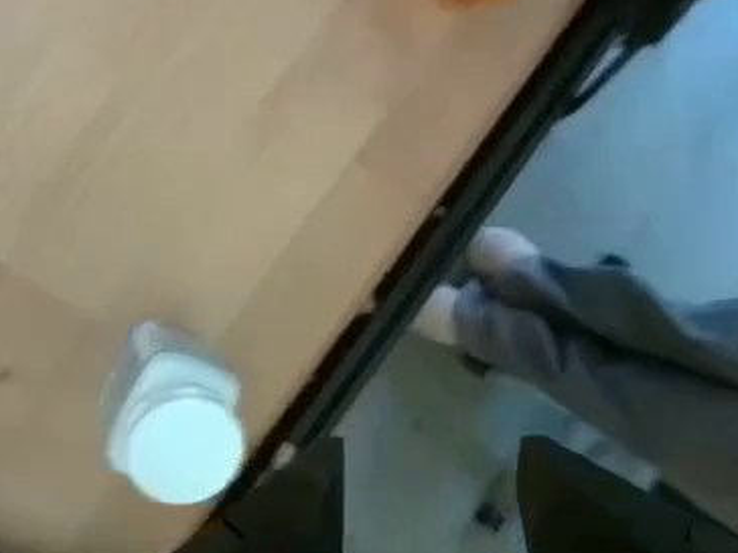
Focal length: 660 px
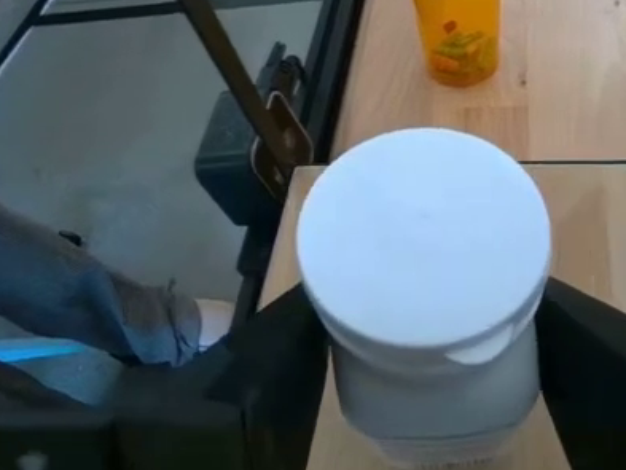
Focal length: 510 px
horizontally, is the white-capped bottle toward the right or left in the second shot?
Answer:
Right.
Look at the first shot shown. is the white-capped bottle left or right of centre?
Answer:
Left.
